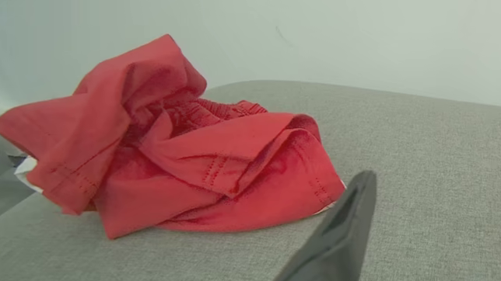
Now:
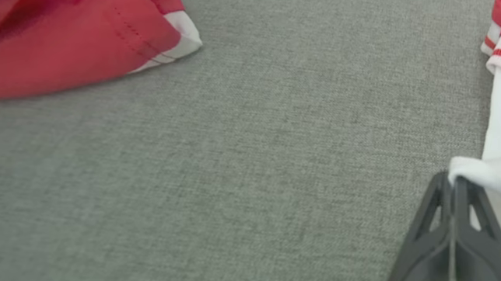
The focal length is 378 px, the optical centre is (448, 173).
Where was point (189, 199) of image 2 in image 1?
out of view
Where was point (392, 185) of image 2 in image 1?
[480, 280]
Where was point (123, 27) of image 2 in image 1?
[317, 189]
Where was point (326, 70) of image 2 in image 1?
[427, 209]
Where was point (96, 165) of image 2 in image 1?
hidden
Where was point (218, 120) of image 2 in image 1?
[370, 243]
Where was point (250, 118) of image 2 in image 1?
[389, 241]
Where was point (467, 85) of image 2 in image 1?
out of view
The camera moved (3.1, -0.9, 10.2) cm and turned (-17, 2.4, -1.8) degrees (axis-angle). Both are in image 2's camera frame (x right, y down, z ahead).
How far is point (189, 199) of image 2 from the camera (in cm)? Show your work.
Same point in image 1: out of view, so can't triangulate
Estimated depth ≈ 13.2 cm
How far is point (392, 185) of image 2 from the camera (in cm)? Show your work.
Same point in image 1: (480, 280)
Lens distortion: small
Corrected for the turn = (480, 280) rotated by (17, -2.4, 1.8) degrees = (462, 166)
Parallax in x = 462 - 392 = 70 px
Pixels from centre = 462 - 448 = 14 px
Depth = (focal length × move right - pixels from centre × move ahead) / parallax = (378 × 3.1 - 14 × 10.2) / 70 = (1171.8 - 142.8) / 70 = 1029 / 70 = 14.7 cm
